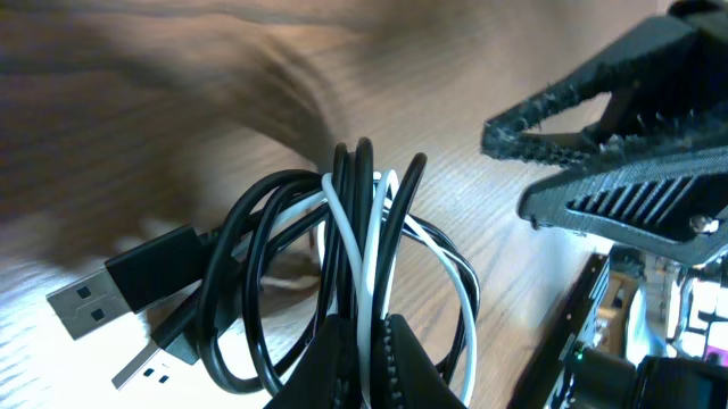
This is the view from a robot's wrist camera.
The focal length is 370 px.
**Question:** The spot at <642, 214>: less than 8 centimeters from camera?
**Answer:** nope

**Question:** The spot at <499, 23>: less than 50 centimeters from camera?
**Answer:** yep

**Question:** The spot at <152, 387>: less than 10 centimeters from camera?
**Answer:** nope

